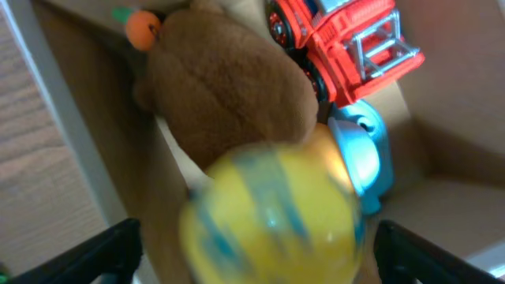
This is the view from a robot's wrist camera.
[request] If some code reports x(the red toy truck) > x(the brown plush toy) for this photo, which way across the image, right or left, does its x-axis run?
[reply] right
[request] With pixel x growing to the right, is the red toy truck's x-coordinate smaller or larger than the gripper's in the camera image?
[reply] larger
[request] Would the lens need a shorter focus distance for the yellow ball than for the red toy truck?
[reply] yes
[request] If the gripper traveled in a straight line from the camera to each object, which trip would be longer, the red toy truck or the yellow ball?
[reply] the red toy truck
